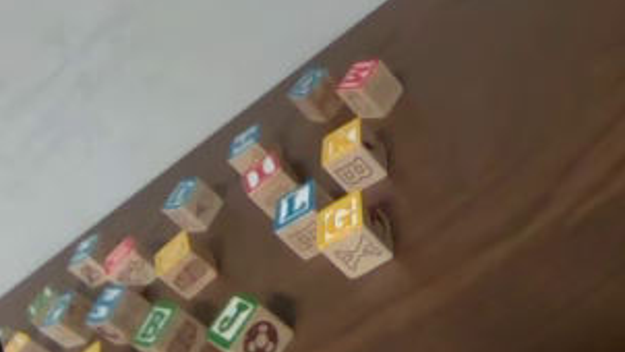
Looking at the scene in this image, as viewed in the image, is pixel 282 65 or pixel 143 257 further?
pixel 282 65

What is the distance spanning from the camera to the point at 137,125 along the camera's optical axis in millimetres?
642

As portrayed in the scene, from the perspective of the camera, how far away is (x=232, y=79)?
624mm

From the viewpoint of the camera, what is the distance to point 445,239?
34.8cm

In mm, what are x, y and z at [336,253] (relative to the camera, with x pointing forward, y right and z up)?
(366, 13, -41)

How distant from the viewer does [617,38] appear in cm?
36.2

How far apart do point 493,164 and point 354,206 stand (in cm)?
7.8

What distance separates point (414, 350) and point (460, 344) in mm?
24

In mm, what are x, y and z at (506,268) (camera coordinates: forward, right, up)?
(311, 89, -42)

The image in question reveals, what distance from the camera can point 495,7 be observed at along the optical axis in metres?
0.465

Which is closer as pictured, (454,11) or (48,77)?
(454,11)

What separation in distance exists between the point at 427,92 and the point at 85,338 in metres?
0.320

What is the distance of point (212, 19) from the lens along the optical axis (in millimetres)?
590

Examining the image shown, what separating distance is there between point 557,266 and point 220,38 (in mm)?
396

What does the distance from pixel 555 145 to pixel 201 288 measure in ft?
0.836

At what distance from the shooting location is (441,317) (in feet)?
1.040

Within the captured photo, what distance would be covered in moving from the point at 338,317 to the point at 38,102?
397 millimetres

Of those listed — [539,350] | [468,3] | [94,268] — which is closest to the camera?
[539,350]

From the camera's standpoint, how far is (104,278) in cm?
58.0

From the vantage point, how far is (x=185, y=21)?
1.932 feet

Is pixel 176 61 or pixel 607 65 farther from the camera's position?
pixel 176 61

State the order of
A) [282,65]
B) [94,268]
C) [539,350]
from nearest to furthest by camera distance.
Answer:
[539,350]
[94,268]
[282,65]

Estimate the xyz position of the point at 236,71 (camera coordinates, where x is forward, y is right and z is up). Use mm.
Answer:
(619, -70, 98)
